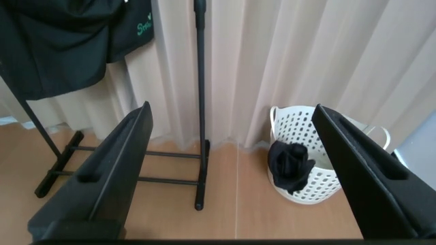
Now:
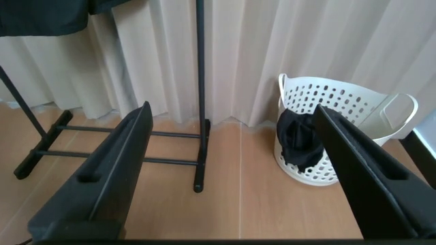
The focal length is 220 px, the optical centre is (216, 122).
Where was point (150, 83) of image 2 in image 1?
[155, 109]
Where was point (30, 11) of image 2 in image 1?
[62, 76]
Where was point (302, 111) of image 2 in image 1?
[293, 135]
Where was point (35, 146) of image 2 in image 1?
[52, 167]
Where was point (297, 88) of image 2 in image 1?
[288, 115]
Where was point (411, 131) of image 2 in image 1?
[392, 152]
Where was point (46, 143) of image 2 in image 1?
[61, 163]
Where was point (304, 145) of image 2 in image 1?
[291, 173]
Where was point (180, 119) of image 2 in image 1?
[182, 139]
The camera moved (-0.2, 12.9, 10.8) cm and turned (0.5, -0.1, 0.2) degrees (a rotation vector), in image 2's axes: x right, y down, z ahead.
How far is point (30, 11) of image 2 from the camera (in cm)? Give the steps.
Same point in image 1: (62, 76)
Lens distortion: small
Without the rotation = (62, 76) rotated by (-0.5, 0.1, -0.2) degrees = (63, 79)
Shift in y = 79 - 11 = 68 px
Pixels from centre = 79 - 122 = -43 px
Depth = (focal length * move down - pixels from centre * move ahead) / shift = (220 * 12.9 - (-43) * 10.8) / 68 = (2838 - (-464.4)) / 68 = 3302.4 / 68 = 48.6 cm
